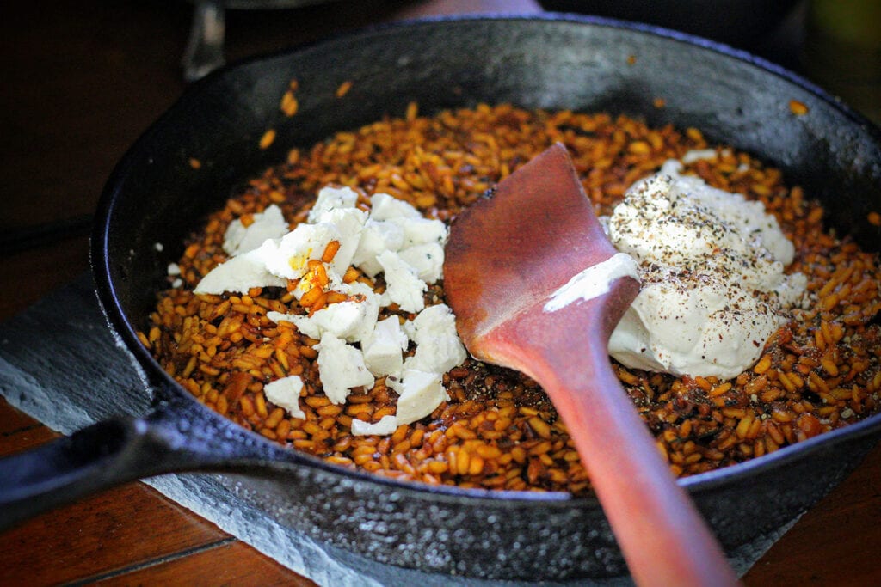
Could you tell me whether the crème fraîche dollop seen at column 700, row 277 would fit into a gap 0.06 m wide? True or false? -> false
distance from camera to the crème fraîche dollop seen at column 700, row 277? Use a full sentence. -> From the viewpoint of this photo, the crème fraîche dollop seen at column 700, row 277 is 0.415 m away.
